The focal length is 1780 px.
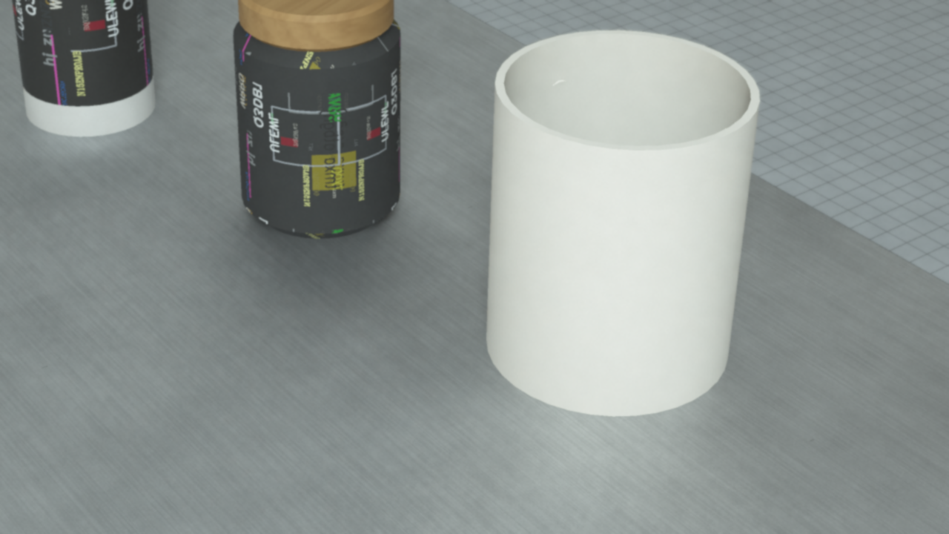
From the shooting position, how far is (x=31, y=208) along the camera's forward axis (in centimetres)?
73.8

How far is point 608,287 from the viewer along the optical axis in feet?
1.967

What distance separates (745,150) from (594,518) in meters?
0.132

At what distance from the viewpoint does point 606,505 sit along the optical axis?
58.8cm

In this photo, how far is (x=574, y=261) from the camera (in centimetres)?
59.8

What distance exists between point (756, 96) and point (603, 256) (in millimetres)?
77

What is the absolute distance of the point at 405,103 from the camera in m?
0.825

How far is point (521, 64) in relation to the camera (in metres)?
0.629

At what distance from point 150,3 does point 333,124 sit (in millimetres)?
261

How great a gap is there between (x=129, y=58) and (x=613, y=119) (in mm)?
239

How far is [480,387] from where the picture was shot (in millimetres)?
641

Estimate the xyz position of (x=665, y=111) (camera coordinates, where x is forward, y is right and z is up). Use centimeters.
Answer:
(65.6, 7.0, 5.7)

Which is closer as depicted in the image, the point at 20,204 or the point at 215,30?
the point at 20,204

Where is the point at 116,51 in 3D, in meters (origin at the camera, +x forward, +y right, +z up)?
(0.776, -0.156, 0.094)

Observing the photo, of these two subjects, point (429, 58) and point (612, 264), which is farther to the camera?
point (429, 58)

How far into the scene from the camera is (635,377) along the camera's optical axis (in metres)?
0.620
